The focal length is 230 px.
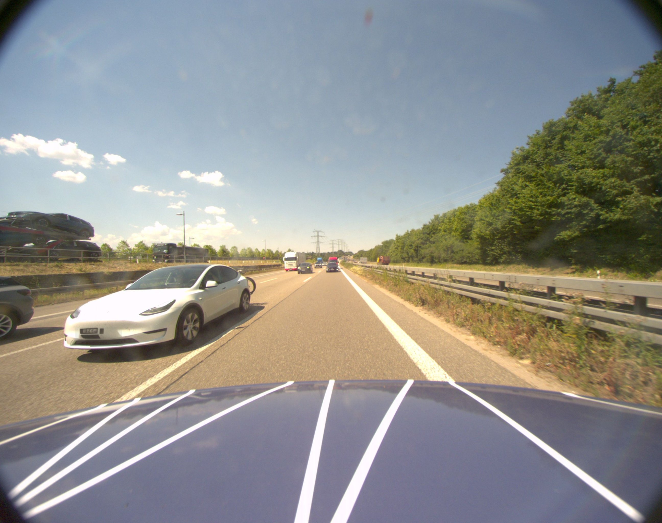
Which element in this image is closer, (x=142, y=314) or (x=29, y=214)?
(x=142, y=314)

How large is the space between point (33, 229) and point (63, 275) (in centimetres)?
544

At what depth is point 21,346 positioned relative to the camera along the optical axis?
5.33m

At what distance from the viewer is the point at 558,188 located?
25.0 metres

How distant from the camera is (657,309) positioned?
2922 millimetres

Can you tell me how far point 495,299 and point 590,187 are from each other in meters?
26.7

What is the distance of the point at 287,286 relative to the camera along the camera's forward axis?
16784mm

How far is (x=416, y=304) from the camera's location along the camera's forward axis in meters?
8.32

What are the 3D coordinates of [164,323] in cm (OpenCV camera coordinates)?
(-297, 104, 410)

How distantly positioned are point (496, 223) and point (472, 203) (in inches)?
640

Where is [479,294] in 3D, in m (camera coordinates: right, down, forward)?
(3.96, 0.81, 6.25)

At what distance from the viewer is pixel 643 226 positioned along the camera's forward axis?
750 inches

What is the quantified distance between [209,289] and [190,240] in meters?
55.4

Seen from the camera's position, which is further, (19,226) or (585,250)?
(585,250)

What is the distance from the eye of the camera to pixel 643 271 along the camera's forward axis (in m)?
19.5

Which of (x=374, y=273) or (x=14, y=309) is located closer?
(x=14, y=309)

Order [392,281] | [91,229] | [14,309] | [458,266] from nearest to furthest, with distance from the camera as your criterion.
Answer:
[14,309]
[392,281]
[91,229]
[458,266]

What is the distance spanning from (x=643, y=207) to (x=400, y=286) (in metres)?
21.9

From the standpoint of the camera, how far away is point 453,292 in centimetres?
761

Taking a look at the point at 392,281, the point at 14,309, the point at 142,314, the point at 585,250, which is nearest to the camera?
the point at 142,314

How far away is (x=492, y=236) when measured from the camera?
37486 mm

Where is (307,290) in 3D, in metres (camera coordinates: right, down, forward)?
(-1.47, 1.57, 13.71)

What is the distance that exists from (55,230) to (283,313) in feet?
71.8
